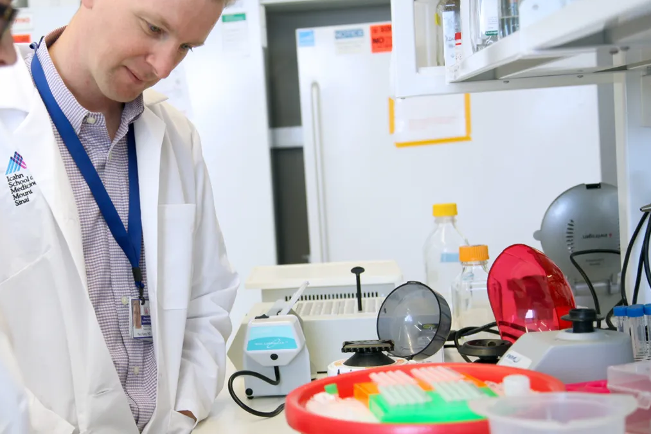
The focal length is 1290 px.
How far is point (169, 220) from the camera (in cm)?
210.6
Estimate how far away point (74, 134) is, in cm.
203.8
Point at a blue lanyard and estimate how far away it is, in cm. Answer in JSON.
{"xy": [94, 178], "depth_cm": 202.3}
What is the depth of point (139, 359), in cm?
201.9
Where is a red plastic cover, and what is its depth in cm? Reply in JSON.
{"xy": [527, 293], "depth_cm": 192.7}
